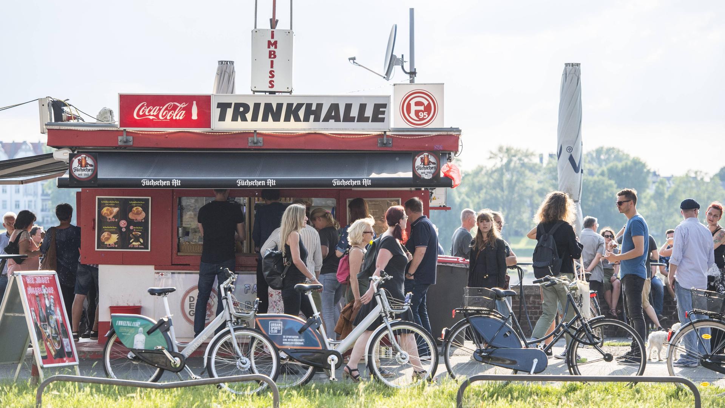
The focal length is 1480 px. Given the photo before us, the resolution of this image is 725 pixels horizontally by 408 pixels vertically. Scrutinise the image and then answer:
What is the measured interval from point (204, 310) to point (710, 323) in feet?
21.2

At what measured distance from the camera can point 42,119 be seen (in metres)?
18.5

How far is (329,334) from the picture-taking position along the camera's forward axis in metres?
17.2

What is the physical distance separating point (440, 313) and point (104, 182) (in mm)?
4744

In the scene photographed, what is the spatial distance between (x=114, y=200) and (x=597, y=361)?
7.09 m

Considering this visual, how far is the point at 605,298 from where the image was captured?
23.1 metres

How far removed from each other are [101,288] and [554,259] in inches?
223

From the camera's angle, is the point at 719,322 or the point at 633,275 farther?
the point at 633,275

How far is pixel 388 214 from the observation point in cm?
1445

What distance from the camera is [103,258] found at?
1819cm

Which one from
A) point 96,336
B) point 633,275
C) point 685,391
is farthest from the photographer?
point 96,336

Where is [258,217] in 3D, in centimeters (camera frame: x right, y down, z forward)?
(-122, 15, 1739)

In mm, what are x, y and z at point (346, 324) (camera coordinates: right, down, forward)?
(-165, 1236, 15234)

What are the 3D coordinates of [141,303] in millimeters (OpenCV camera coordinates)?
(-2694, 1210, 18094)

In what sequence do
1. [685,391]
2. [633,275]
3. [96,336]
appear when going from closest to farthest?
1. [685,391]
2. [633,275]
3. [96,336]

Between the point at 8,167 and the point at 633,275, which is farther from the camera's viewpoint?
the point at 8,167

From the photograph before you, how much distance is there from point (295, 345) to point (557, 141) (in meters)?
9.49

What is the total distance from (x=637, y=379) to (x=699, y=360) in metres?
4.67

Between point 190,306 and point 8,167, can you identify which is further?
point 8,167

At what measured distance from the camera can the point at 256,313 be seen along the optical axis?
14547mm

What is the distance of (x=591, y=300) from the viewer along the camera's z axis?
16828 mm

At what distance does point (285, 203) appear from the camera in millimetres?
18734

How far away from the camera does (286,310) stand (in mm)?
15250
